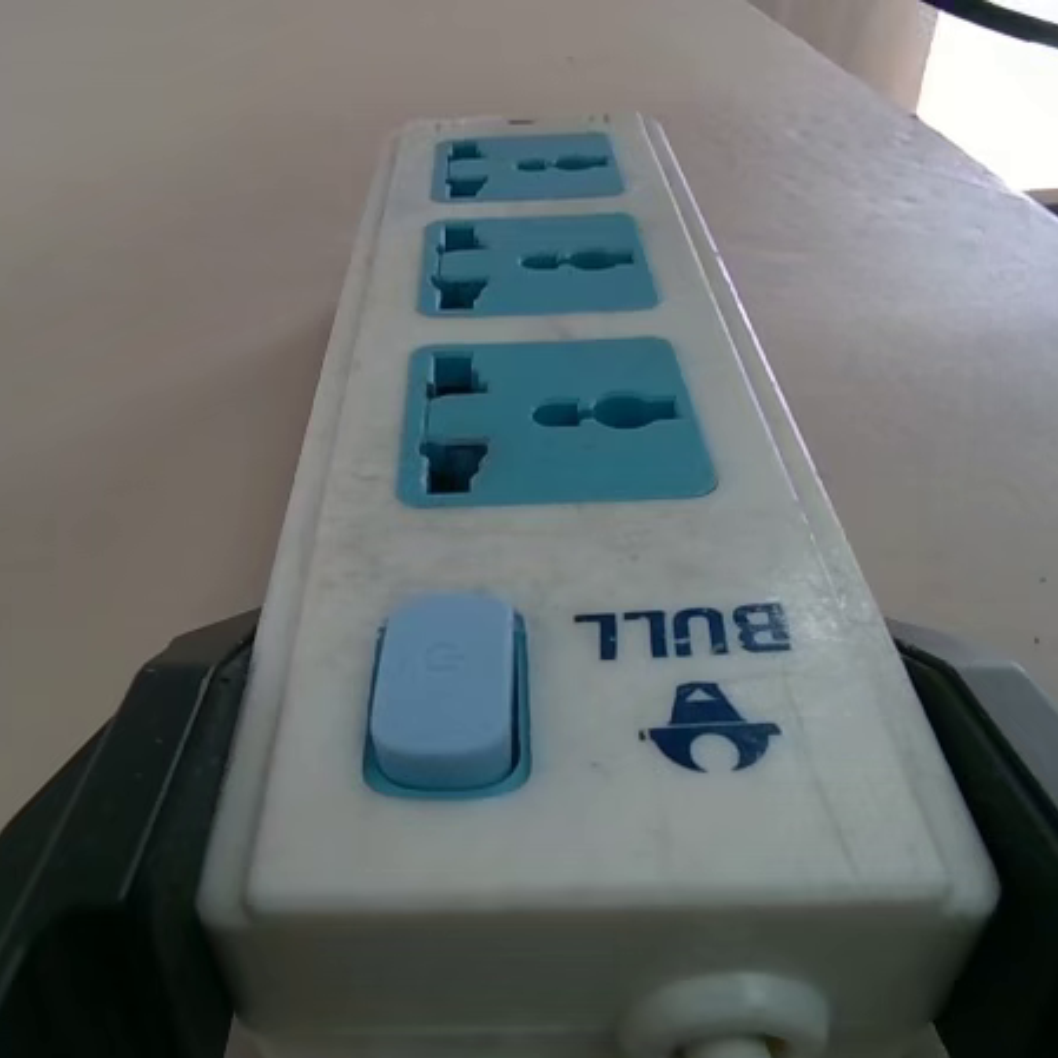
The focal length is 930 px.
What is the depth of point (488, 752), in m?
0.07
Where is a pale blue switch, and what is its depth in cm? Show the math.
Pixel: (446, 689)
Edges: (371, 693), (521, 693)
Apparent size = 521 - 371 = 150 px
Real size ≈ 1.1 cm
Depth = focal length × real size / apparent size = 930 × 1.1 / 150 = 6.8 cm
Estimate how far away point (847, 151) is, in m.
0.26
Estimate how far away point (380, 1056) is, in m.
0.08
